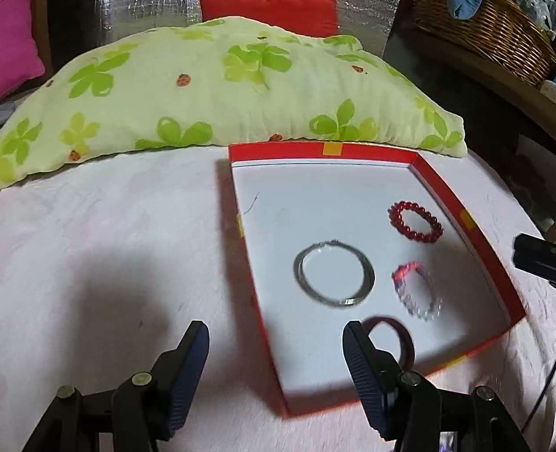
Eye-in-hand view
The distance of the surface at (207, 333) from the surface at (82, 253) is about 17.4 cm.
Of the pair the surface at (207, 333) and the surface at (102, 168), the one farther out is the surface at (102, 168).
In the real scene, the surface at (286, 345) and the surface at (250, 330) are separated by 2.9 cm, point to point.
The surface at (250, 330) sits 18.1 cm from the camera.
